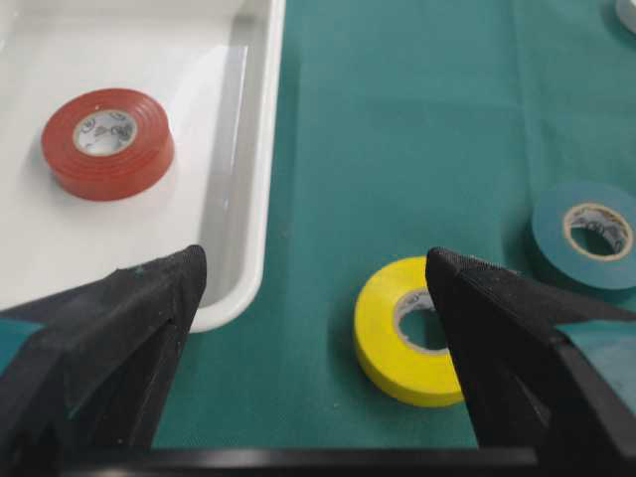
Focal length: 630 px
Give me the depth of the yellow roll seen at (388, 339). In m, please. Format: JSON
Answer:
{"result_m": 0.305}
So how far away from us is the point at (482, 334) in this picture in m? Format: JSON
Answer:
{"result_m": 0.128}
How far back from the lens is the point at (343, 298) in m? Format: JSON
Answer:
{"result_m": 0.339}
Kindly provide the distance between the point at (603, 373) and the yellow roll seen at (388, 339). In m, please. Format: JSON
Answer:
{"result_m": 0.217}
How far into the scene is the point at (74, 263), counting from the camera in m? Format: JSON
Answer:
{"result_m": 0.348}
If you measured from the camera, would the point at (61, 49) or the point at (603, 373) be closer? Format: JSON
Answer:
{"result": "point at (603, 373)"}
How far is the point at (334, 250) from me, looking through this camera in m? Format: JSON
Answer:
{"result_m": 0.356}
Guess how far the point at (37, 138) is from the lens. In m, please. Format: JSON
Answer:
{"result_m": 0.397}
